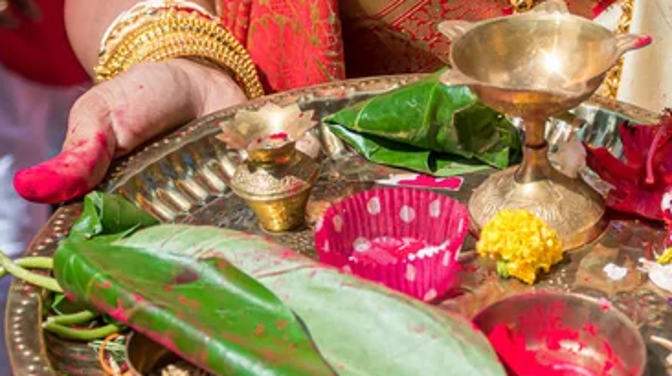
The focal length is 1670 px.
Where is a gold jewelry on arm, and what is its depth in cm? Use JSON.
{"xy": [175, 43], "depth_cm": 96.3}
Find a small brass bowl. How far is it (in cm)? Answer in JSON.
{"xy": [584, 354], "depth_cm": 77.4}
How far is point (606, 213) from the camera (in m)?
0.875
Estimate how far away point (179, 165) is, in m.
0.918
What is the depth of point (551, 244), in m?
0.822
